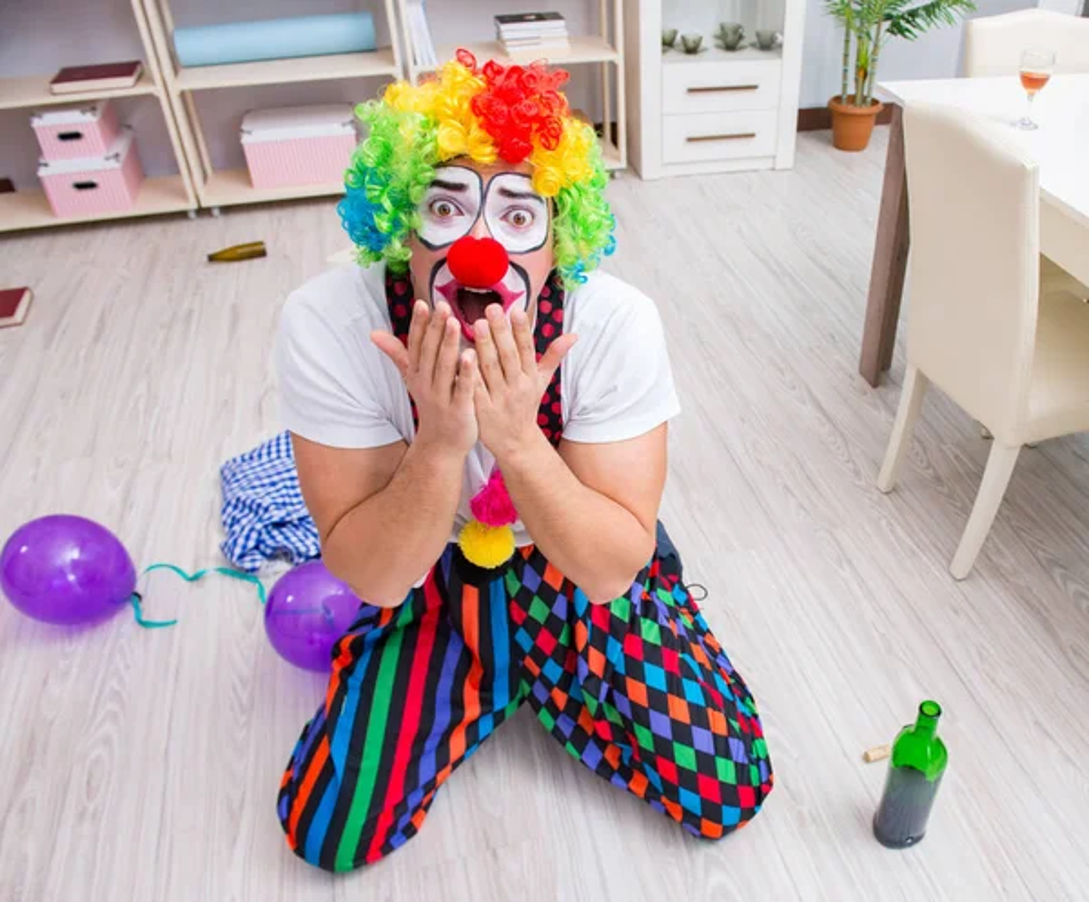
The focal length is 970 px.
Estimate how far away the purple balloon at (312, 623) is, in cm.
152.8
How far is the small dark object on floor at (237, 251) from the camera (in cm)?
303.7
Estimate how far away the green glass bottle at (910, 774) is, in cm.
123.3
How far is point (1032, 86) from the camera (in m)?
1.756
